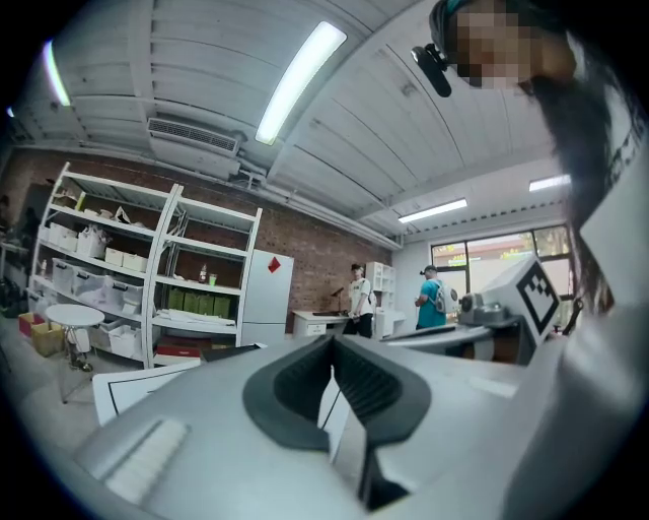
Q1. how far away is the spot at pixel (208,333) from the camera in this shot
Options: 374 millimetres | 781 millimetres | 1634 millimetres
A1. 1634 millimetres

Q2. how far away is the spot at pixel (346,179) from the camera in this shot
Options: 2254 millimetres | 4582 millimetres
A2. 2254 millimetres

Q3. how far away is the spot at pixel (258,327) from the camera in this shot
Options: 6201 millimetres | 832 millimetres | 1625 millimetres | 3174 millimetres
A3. 1625 millimetres

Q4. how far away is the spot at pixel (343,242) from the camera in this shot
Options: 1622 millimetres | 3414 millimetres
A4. 3414 millimetres

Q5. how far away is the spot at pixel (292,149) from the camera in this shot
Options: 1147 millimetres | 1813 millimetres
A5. 1813 millimetres

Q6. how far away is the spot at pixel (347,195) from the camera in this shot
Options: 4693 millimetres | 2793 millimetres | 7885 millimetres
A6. 2793 millimetres

